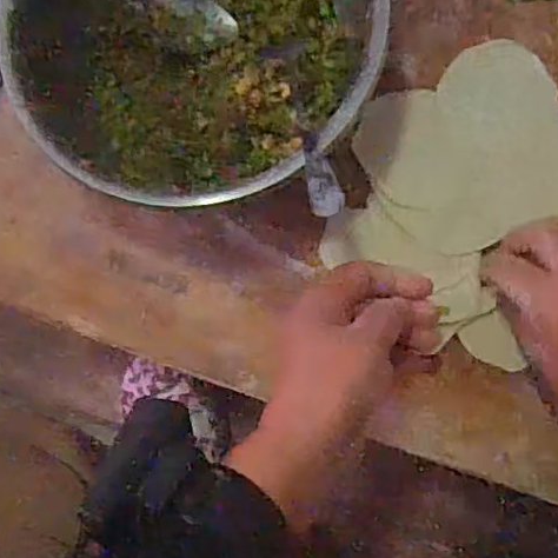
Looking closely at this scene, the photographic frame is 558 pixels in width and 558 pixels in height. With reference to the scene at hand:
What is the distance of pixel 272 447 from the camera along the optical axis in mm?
320

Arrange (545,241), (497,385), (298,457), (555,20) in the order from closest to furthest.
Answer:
(298,457) < (545,241) < (497,385) < (555,20)

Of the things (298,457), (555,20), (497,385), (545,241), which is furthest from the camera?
(555,20)

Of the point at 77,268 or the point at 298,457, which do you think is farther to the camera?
the point at 77,268

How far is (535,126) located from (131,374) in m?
0.43

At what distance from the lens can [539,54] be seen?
48.9 centimetres

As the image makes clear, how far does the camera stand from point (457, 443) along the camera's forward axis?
0.44 metres

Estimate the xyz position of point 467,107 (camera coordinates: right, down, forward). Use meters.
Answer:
(0.124, -0.112, 0.484)

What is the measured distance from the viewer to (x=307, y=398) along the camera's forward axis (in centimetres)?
33.7

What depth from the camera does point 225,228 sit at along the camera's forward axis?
1.555 feet

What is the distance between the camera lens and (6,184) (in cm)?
49.5

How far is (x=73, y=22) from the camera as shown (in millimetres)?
445

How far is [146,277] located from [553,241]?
0.25 metres

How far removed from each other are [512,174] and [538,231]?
7.9 cm

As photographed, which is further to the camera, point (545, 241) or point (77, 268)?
point (77, 268)

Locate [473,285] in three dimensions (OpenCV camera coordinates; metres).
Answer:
(0.123, 0.005, 0.452)

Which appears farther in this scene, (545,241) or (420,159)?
(420,159)

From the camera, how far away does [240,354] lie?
0.46m

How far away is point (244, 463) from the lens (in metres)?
0.31

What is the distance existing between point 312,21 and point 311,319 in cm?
21.1

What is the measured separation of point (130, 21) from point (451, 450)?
33.4cm

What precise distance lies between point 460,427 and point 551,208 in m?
0.15

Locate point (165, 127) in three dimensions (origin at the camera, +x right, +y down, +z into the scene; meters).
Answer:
(-0.074, -0.098, 0.472)
